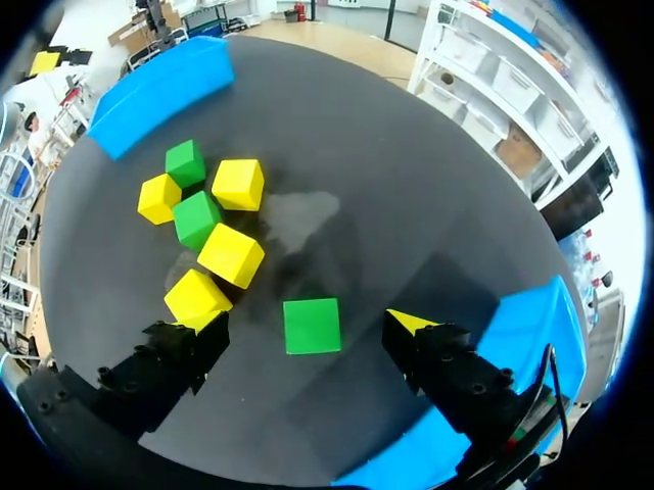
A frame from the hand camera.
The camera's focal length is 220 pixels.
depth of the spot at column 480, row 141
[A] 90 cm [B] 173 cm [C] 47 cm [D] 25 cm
[A] 90 cm
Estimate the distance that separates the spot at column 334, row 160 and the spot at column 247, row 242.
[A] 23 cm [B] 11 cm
[B] 11 cm
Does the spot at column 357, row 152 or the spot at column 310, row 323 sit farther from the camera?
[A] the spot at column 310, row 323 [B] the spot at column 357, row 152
[B] the spot at column 357, row 152
